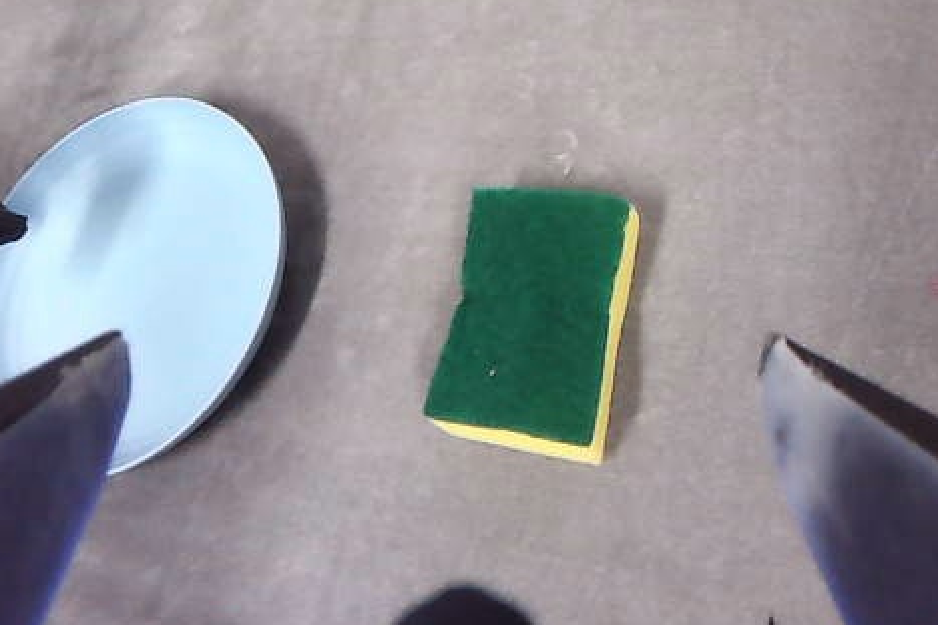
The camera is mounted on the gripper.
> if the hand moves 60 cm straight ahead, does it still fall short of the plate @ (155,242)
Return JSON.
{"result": false}
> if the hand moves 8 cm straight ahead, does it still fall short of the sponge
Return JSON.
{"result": true}
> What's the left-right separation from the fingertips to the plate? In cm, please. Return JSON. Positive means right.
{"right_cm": -15.5}
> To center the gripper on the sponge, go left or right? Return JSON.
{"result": "right"}
